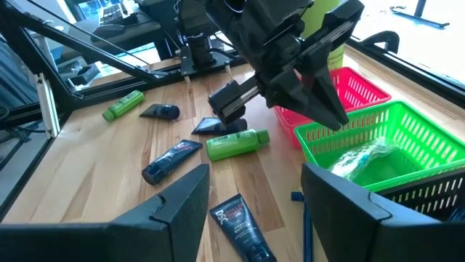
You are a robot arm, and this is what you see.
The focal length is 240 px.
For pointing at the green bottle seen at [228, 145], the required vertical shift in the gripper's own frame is down.
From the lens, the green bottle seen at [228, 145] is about 355 mm away.
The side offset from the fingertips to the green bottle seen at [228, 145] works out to 24 mm left.
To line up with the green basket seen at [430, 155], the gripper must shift right.
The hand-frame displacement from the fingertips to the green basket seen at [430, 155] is 216 mm right, 67 mm down and 152 mm forward.
